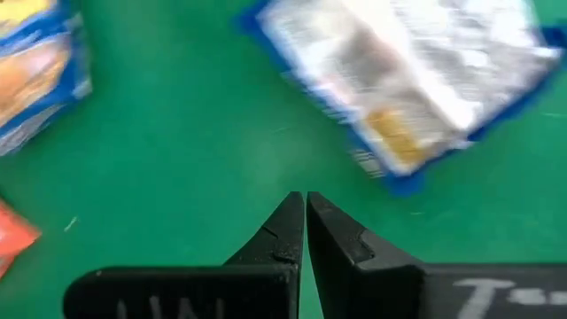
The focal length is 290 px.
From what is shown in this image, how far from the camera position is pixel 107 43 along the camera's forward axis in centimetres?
23.2

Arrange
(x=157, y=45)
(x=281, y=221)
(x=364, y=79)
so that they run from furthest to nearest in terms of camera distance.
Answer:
(x=157, y=45)
(x=364, y=79)
(x=281, y=221)

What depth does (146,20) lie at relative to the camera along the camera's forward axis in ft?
0.730

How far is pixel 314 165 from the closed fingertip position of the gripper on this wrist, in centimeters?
7.3

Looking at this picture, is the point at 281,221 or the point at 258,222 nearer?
the point at 281,221

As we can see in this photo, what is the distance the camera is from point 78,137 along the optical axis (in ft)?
0.774

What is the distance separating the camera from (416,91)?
5.42 inches

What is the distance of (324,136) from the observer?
0.179 meters

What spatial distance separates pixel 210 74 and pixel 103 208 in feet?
0.438

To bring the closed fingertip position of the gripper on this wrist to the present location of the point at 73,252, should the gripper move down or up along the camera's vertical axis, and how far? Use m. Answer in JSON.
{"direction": "down", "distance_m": 0.056}

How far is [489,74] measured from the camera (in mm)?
133

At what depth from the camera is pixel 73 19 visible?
244 mm

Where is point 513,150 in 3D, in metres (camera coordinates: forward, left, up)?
(0.150, -0.120, 0.005)

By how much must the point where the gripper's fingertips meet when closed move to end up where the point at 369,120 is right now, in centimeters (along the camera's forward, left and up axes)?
(4.0, -3.4, 3.8)

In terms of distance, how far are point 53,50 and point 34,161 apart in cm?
10.2

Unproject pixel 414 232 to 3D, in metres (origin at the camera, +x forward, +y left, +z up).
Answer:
(0.162, -0.073, -0.041)

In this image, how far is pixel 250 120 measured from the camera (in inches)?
7.62

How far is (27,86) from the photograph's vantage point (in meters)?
0.205

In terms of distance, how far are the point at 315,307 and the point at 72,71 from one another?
0.234 meters

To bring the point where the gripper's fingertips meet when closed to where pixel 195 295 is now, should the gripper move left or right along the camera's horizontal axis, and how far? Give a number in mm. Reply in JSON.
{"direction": "left", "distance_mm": 21}

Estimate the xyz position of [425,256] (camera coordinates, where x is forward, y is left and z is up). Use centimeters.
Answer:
(16.0, -7.9, -5.3)

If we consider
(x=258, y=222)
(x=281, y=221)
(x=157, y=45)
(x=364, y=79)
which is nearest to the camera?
(x=281, y=221)

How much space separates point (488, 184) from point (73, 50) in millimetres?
288

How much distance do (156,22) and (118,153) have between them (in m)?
0.104

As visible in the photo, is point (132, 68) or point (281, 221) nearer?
point (281, 221)

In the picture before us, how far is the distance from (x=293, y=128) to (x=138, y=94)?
0.125m

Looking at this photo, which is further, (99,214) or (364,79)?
(99,214)
